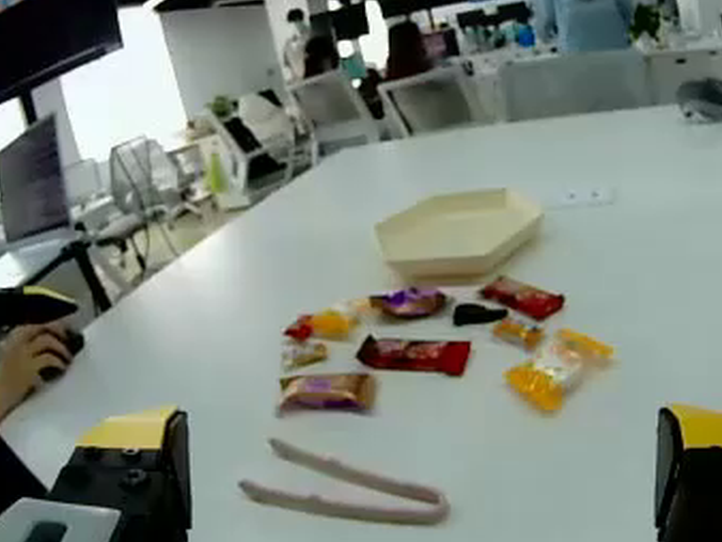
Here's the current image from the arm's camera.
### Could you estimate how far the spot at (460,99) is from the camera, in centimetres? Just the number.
193.4

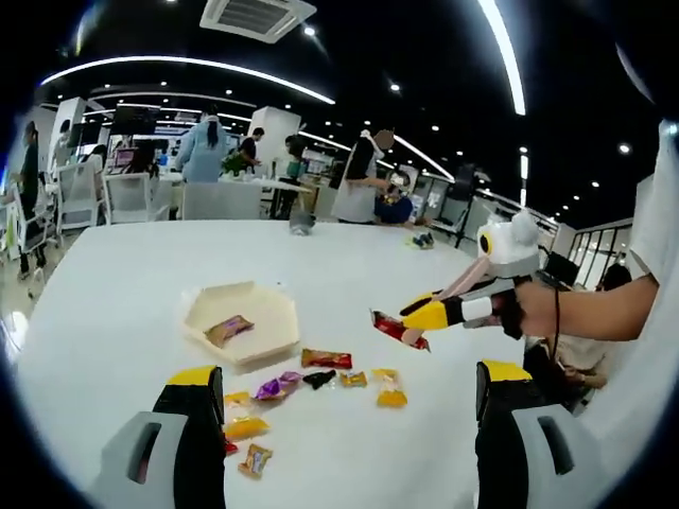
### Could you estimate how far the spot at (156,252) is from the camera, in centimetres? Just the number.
38.9

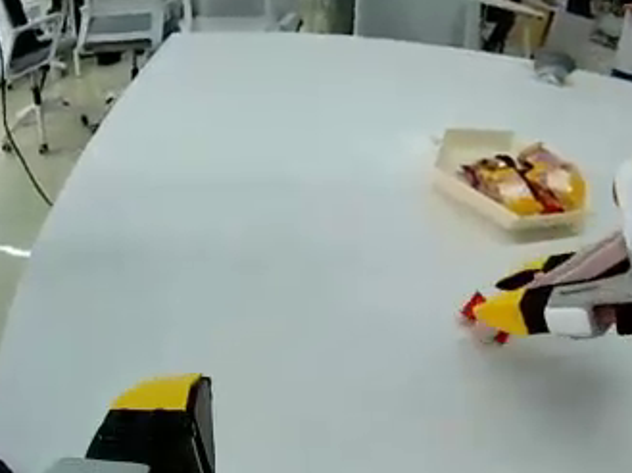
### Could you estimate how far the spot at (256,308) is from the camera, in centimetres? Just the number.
31.9

